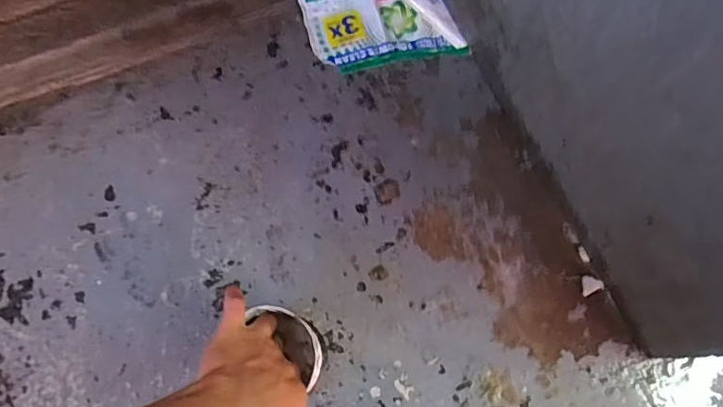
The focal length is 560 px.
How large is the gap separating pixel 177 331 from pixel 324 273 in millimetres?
161

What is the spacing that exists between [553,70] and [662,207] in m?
0.15

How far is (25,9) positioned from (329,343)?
1.583 ft

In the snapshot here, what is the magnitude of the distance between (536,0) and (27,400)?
1.978ft

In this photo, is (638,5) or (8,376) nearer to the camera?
(638,5)

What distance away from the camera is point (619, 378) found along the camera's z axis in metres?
0.54

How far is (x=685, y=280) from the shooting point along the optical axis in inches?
16.95

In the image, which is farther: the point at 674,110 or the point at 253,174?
the point at 253,174

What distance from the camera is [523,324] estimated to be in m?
0.56

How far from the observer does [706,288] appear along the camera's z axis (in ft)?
1.34

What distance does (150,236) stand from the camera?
59.3 centimetres

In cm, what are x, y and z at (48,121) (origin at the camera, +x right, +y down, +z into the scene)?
(-35.0, -9.1, 63.1)

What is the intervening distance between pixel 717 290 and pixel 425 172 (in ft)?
0.99

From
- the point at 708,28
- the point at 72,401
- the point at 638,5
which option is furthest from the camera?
the point at 72,401

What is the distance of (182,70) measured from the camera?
0.65 metres

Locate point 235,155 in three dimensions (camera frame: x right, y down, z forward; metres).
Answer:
(-0.139, -0.052, 0.619)

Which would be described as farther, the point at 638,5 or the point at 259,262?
the point at 259,262

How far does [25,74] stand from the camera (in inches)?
24.27

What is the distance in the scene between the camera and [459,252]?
586mm

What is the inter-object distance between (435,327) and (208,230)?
259 mm

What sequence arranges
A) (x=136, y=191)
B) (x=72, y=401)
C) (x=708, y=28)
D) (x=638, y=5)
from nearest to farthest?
(x=708, y=28), (x=638, y=5), (x=72, y=401), (x=136, y=191)

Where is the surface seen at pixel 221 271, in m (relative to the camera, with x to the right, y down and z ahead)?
(-0.146, 0.071, 0.576)

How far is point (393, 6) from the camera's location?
0.67 m
